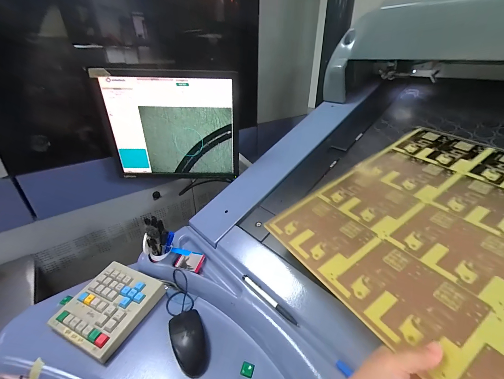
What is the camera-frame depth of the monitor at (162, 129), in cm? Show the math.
Edges: (100, 117), (238, 117)
Actual span parallel to the image plane ≈ 40.1 cm
Span in the image = 238 − 100 = 138 px
Focal length ≈ 240 px
Distance = focal length × actual span ÷ span in the image = 240 × 40.1 ÷ 138 = 69.7 cm
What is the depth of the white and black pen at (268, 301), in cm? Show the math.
Edges: (242, 276), (297, 325)
Actual span parallel to the image plane ≈ 13.7 cm
Span in the image = √((297 − 242)² + (325 − 276)²) = 74 px
Distance = focal length × actual span ÷ span in the image = 240 × 13.7 ÷ 74 = 44.4 cm
